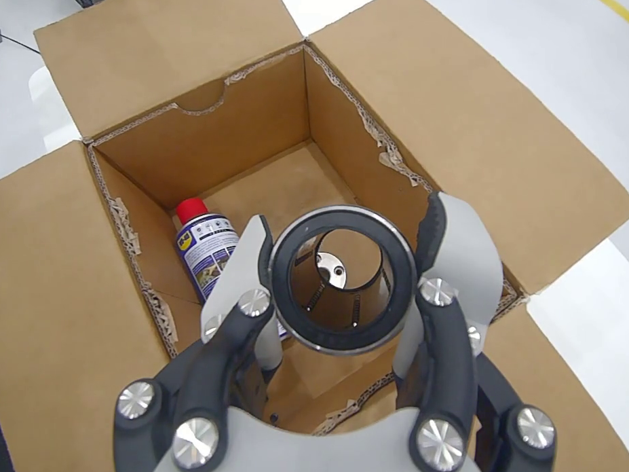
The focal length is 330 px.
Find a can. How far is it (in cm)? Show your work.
Location: (207, 245)
Opposite edges: (181, 257), (235, 232)
Size in the image = sqrt((235 - 181)**2 + (257 - 232)**2) = 60 px
Actual size ~ 6.2 cm
Depth = focal length * actual size / size in the image = 330 * 6.2 / 60 = 34.1 cm
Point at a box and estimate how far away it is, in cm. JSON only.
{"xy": [193, 107], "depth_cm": 31.3}
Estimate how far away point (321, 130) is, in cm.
40.9
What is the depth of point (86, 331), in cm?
21.7
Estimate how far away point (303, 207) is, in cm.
42.1
